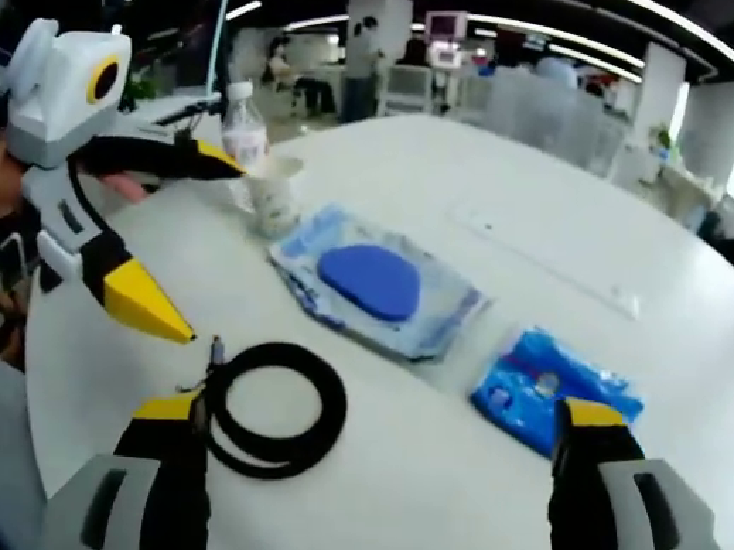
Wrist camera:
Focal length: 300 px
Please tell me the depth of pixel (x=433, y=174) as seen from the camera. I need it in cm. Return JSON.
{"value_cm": 50.6}
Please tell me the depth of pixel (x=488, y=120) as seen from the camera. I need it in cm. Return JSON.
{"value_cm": 99.4}
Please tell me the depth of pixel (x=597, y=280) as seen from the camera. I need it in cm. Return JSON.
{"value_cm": 30.5}
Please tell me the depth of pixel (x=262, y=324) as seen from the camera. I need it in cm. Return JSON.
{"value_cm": 25.1}
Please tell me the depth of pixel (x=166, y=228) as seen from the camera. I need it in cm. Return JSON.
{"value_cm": 36.6}
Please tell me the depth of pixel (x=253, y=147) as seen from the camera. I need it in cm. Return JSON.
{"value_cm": 33.8}
